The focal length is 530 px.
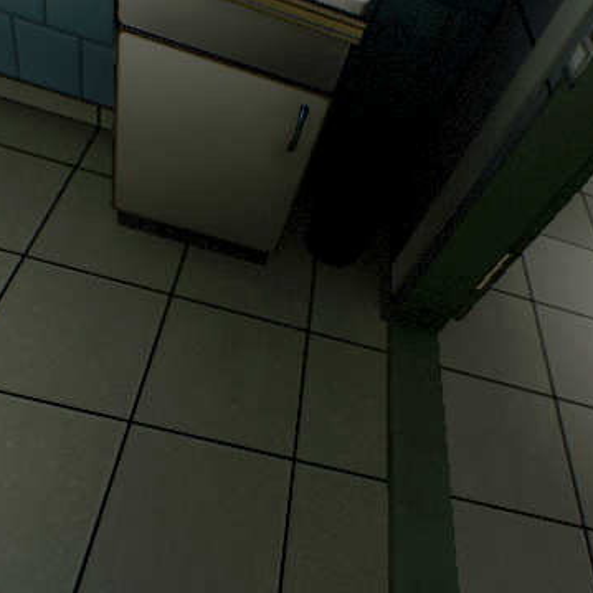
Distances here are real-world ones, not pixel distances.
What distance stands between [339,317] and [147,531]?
1.02m

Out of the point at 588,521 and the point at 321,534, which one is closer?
the point at 321,534

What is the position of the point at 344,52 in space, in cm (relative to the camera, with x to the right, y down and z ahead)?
(12, -61, 140)

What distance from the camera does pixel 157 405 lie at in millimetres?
1552

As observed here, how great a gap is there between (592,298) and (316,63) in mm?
1839

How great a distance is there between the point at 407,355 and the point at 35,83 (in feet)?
6.00

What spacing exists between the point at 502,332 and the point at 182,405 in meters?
1.36

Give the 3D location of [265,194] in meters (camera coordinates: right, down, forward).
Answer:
(-0.11, -0.32, 1.76)

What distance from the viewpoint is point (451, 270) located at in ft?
5.97

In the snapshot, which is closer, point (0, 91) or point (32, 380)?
point (32, 380)

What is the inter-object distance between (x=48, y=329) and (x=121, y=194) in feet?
1.71

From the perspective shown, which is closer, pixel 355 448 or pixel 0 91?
pixel 355 448

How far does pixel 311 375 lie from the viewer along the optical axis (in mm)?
1789

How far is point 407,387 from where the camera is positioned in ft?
6.05

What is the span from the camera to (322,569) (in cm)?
139

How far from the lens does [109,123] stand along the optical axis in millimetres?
2254

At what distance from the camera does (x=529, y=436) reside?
1902 mm

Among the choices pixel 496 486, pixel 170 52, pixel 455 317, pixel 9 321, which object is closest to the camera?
pixel 170 52

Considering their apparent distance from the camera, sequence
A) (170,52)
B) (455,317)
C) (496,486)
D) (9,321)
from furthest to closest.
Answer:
(455,317), (496,486), (9,321), (170,52)

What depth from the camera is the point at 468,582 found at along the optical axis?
1489mm

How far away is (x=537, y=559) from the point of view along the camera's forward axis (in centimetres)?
160

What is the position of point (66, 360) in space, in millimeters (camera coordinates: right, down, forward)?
(-698, 200, 1556)

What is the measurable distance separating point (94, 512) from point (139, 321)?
634 millimetres
